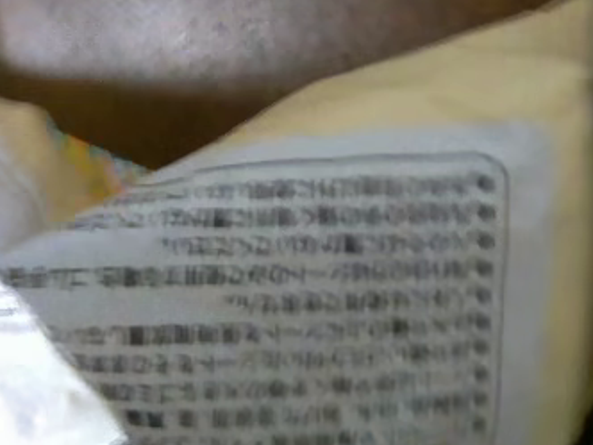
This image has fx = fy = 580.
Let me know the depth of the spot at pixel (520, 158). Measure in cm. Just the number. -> 6.3
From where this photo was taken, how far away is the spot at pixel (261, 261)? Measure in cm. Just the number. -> 6.6
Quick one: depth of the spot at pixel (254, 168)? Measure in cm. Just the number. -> 6.7
